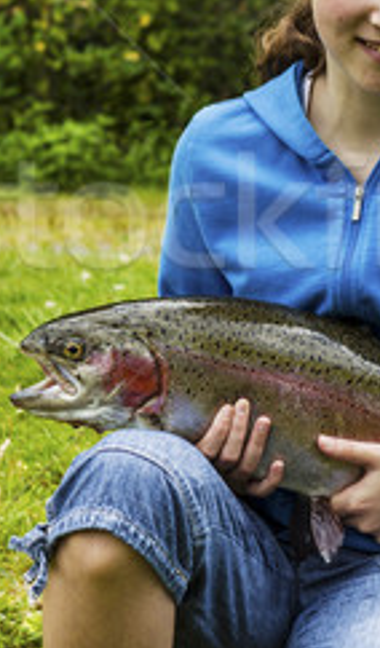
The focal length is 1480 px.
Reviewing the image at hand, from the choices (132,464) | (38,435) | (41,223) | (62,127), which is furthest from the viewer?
(62,127)

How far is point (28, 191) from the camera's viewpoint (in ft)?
27.1

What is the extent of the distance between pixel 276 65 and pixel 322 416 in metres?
0.72

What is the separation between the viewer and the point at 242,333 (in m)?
2.04

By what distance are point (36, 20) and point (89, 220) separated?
232 centimetres

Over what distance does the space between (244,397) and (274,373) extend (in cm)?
5

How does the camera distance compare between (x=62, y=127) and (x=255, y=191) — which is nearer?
(x=255, y=191)

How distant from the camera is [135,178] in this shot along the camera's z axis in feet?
27.9

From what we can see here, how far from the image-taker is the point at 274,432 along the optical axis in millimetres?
2070

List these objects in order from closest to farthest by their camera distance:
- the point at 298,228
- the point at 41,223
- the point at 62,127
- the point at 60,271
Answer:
the point at 298,228 → the point at 60,271 → the point at 41,223 → the point at 62,127

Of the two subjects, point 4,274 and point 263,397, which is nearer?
point 263,397

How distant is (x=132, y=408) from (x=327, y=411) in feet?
0.89

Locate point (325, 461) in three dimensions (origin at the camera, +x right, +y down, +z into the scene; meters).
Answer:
(0.19, 0.19, 2.07)

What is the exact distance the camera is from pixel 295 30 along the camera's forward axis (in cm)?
246

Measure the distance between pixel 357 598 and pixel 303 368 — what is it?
0.32 metres

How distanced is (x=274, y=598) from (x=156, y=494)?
34 centimetres

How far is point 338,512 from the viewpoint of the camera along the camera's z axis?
2.08 metres

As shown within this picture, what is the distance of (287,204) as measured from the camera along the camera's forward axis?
2.25 metres

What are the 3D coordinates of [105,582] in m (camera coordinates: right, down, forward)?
(-0.10, 0.31, 1.82)

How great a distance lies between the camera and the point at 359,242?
2178 mm

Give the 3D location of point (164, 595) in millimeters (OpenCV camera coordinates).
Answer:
(-30, 337, 1881)

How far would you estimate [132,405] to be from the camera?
2.06m

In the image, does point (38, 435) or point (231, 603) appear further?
point (38, 435)
